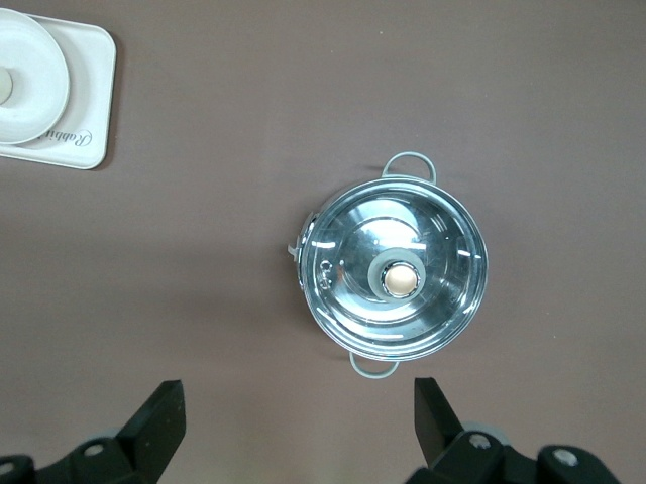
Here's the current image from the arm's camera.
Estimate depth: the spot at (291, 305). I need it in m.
Roughly 0.643 meters.
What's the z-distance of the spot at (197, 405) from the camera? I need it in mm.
661 millimeters.
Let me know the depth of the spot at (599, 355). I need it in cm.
Roughly 64.3 centimeters from the viewpoint.
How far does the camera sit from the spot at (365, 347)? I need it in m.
About 0.519 meters.
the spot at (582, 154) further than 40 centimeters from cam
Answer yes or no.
yes
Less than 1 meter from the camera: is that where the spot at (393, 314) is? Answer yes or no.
yes
